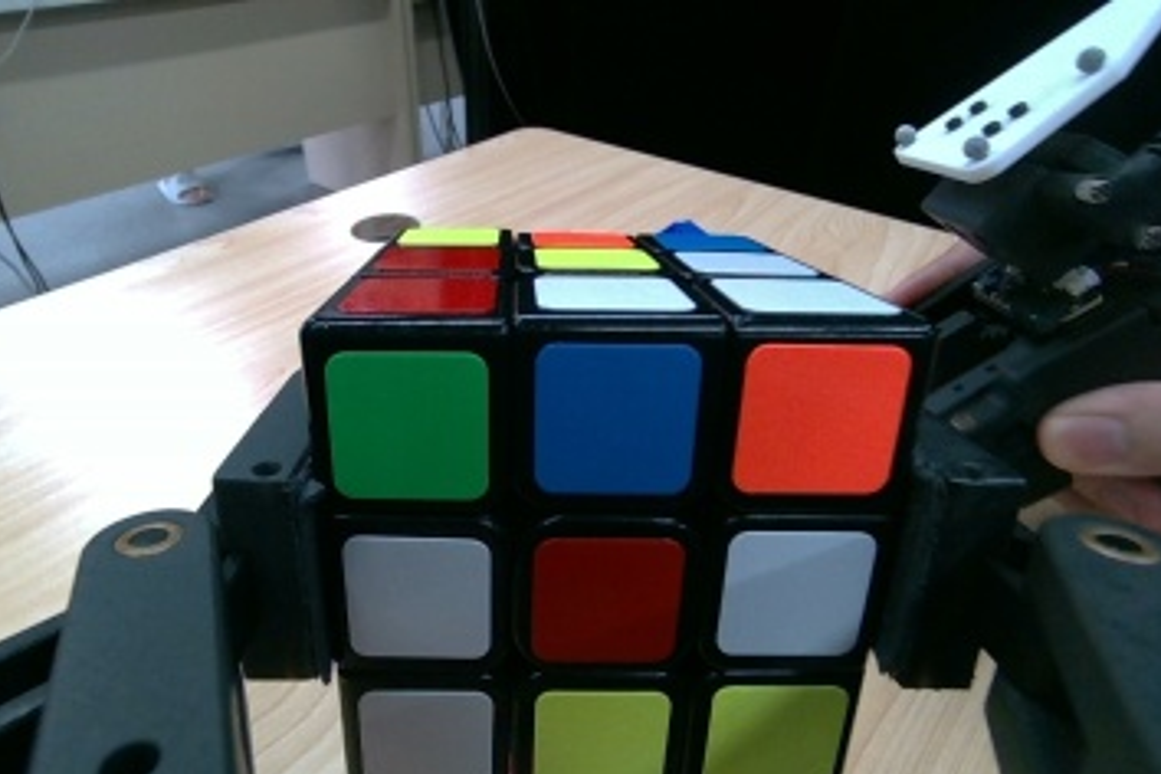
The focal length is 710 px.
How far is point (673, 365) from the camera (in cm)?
6.8
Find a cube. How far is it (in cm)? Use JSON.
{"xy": [611, 493], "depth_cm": 7.2}
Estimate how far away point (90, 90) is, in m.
1.352
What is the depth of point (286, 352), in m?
0.379
